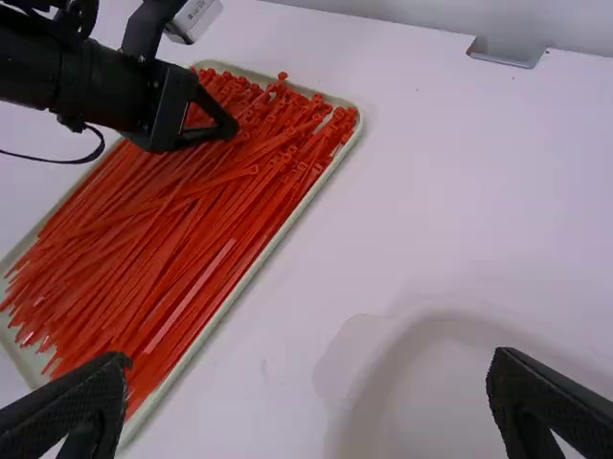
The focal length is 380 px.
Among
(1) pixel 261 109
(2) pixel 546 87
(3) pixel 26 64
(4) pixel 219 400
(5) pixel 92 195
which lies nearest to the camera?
(3) pixel 26 64

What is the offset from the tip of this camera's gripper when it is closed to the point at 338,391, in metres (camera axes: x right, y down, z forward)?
(0.017, 0.057, 0.124)

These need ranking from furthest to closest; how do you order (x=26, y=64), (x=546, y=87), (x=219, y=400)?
(x=546, y=87)
(x=219, y=400)
(x=26, y=64)

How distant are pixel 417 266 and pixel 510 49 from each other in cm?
26.8

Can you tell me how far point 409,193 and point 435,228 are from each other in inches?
1.52

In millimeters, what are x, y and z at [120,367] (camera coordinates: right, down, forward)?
(-47, 33, 93)

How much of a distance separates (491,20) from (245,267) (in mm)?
346

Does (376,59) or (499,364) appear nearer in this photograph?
(499,364)

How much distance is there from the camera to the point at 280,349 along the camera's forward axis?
282 mm

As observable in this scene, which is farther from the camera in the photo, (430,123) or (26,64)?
(430,123)

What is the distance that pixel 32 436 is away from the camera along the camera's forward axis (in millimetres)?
64

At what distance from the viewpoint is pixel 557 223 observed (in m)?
0.269

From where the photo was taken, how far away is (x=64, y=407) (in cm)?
7.2

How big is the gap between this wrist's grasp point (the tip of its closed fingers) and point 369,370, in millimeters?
139

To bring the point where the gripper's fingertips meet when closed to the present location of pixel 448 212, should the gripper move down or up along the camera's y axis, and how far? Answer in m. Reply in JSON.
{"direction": "up", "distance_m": 0.052}

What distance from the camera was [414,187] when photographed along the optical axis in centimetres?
31.6

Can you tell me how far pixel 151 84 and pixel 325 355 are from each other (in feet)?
0.757

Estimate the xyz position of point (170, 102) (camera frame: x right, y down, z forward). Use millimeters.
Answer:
(-101, -97, 275)

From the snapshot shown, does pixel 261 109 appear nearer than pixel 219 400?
No

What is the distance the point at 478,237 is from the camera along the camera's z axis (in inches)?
11.04

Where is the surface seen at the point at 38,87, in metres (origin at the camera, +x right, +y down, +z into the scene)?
(-0.173, -0.094, 0.239)

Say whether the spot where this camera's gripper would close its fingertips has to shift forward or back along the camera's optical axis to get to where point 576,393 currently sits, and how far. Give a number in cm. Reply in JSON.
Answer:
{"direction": "back", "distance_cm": 2.7}

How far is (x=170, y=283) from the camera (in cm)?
32.2

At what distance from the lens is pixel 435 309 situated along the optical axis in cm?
22.9

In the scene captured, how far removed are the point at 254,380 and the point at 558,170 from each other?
282 millimetres

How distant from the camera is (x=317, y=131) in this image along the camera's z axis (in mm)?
362

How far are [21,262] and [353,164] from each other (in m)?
0.368
